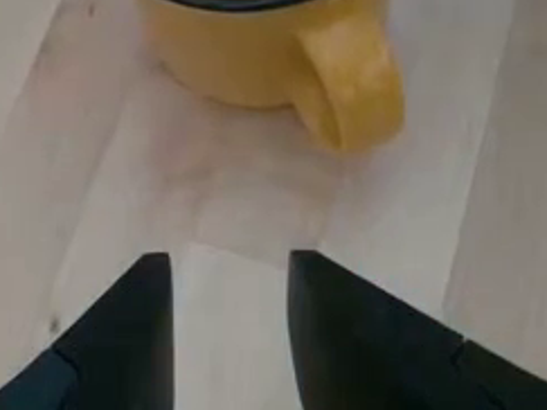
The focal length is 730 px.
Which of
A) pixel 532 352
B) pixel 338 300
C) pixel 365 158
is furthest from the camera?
pixel 365 158

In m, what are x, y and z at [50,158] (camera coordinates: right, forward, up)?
(-0.095, 0.299, 0.019)

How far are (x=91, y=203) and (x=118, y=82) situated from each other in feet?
0.182

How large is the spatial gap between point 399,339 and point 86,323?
3.3 centimetres

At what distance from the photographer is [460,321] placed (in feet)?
0.910

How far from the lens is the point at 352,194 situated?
11.46 inches

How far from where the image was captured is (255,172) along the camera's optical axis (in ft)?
0.968

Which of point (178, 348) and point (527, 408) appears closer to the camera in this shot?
point (527, 408)

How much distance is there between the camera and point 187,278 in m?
0.284

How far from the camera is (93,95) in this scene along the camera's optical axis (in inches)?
12.08

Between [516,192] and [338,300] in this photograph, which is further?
[516,192]

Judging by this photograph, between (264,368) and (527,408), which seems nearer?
(527,408)

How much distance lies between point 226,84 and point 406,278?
98mm

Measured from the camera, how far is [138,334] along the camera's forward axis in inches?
3.05

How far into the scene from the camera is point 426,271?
0.926 feet

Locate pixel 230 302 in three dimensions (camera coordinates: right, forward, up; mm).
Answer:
(-17, 281, -37)

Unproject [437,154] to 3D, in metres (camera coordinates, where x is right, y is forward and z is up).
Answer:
(0.062, 0.295, 0.020)

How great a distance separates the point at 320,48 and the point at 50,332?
0.496ft

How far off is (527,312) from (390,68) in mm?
107

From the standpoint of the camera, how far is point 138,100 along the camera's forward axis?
0.305 m

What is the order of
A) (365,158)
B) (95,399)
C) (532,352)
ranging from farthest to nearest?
(365,158) → (532,352) → (95,399)

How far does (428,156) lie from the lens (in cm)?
29.5

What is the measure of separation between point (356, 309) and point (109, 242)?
0.705 ft
